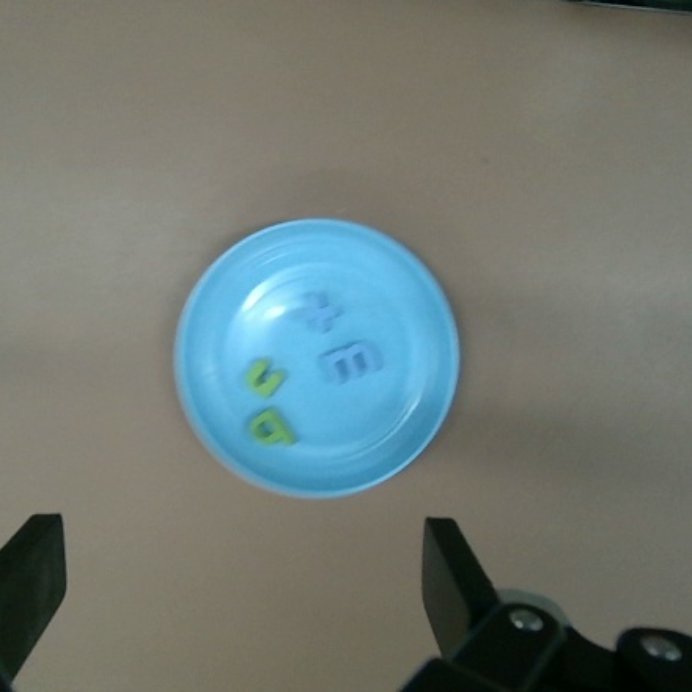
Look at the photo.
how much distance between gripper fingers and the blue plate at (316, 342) ~293 millimetres
